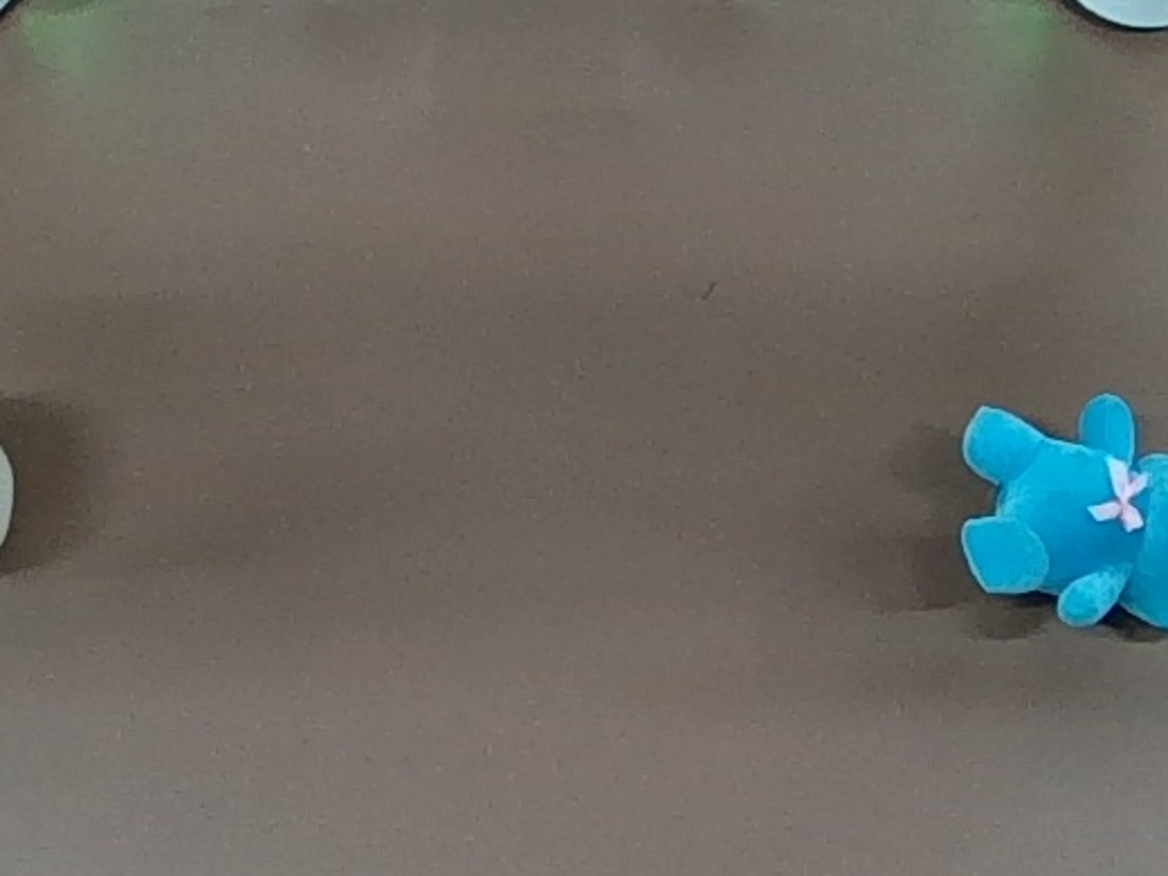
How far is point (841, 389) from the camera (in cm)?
116.2
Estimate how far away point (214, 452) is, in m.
1.156
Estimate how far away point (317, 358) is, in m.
1.182
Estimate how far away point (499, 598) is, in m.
1.104
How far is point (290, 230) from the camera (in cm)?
122.6
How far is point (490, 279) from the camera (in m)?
1.201
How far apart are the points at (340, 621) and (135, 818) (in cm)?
20.1
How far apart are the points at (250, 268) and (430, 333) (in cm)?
16.0
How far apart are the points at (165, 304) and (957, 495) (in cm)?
64.5
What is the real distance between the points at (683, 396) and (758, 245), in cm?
14.7
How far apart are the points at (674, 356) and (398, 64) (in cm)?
35.8
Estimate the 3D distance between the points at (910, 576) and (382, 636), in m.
0.396
